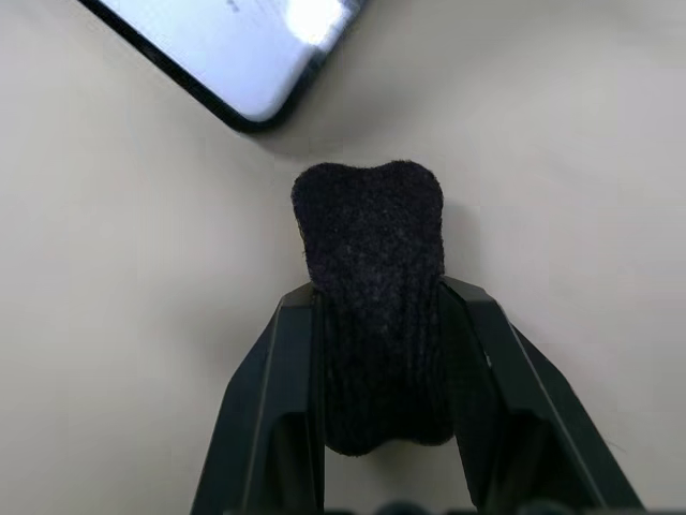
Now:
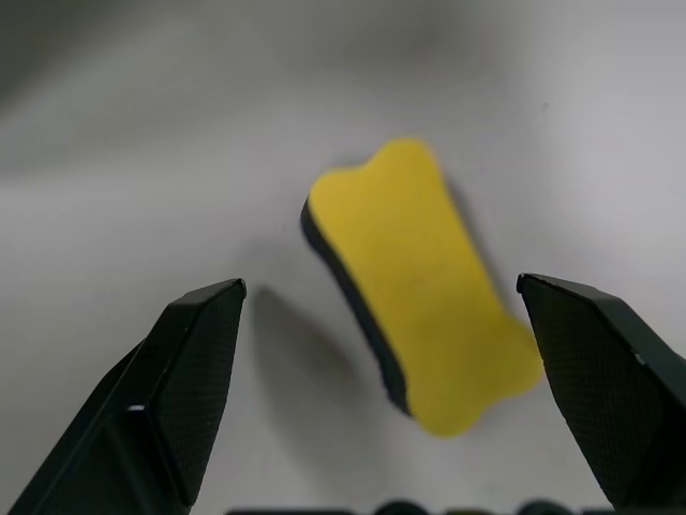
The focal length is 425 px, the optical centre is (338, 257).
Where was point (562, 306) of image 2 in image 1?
on the gripper
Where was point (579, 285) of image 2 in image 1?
on the gripper
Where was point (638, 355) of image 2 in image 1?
on the gripper
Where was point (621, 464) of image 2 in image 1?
on the gripper
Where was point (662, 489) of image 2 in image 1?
on the gripper
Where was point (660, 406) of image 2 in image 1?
on the gripper
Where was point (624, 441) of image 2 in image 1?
on the gripper
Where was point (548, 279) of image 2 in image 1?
on the gripper
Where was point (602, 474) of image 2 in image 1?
on the gripper
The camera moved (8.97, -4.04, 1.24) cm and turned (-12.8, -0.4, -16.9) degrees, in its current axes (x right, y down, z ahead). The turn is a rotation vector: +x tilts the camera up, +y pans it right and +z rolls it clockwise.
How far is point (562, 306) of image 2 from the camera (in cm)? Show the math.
Match in image 1: it moves with the camera, so can't triangulate
Estimated depth ≈ 8.5 cm
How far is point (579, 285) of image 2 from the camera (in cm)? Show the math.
Match in image 1: it moves with the camera, so can't triangulate
Estimated depth ≈ 8.8 cm
